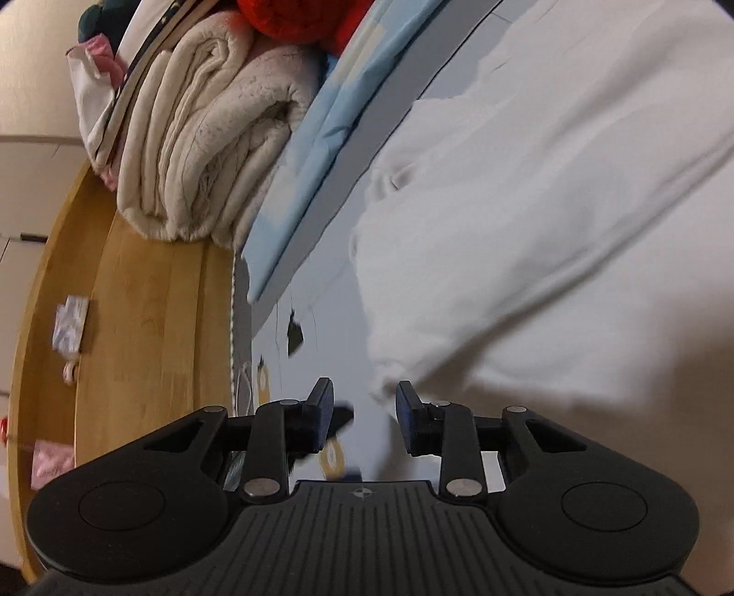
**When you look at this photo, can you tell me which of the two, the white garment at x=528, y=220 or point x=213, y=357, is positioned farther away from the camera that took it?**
Point x=213, y=357

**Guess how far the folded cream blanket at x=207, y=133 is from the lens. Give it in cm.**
About 52.3 centimetres

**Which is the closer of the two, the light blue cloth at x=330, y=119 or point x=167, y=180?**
The light blue cloth at x=330, y=119

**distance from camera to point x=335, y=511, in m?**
About 0.052 metres

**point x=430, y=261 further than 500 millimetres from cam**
No

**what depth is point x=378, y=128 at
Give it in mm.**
About 326 millimetres

